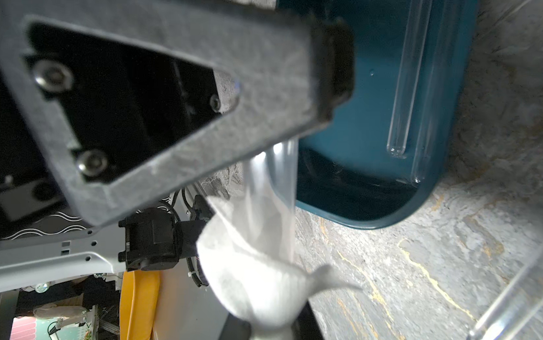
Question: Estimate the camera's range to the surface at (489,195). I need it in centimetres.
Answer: 14.3 cm

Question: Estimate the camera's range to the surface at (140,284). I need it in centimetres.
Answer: 66.2 cm

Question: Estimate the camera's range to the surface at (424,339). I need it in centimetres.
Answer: 16.8 cm

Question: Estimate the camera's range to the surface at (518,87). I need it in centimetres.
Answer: 13.5 cm

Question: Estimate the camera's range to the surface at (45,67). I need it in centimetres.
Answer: 6.1 cm

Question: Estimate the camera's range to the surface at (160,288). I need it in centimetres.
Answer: 71.9 cm

